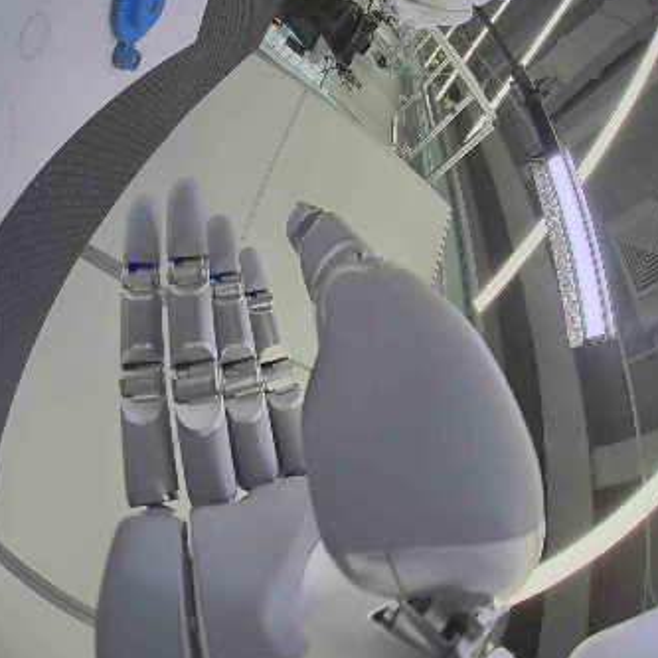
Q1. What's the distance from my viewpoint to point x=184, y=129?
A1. 93.7 centimetres.

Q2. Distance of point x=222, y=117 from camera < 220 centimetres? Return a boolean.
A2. True

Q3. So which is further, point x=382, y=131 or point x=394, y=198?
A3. Point x=382, y=131.

